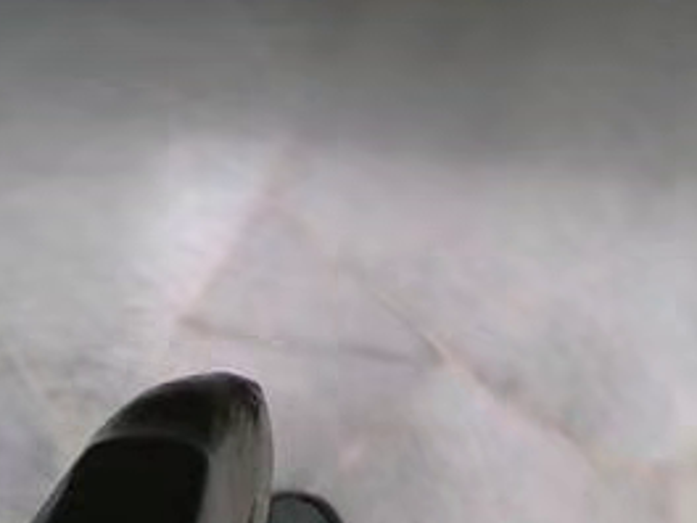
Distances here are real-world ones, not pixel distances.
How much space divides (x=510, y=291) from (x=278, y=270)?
0.13 meters

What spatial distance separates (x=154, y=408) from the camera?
0.279 ft

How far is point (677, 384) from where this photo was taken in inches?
23.93

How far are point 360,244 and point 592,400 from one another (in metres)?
0.16

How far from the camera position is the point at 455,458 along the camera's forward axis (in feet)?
1.99

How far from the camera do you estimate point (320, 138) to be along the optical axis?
623mm

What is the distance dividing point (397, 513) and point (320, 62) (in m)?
0.26

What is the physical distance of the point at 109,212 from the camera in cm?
61.9

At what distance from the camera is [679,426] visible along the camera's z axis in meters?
0.60

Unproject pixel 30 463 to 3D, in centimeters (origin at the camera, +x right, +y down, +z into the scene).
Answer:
(-18.2, 11.5, 60.4)

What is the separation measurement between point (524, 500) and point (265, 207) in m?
0.22

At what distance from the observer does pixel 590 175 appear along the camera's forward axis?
618 mm

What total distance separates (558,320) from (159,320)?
0.23 metres

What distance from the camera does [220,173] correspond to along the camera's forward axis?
620 millimetres

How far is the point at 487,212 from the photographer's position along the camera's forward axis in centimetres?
61.7

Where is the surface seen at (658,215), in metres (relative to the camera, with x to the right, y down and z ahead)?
(0.176, -0.026, 0.616)

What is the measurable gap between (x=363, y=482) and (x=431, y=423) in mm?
51

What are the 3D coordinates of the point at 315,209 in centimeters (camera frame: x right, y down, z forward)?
(-1.9, -2.9, 62.0)
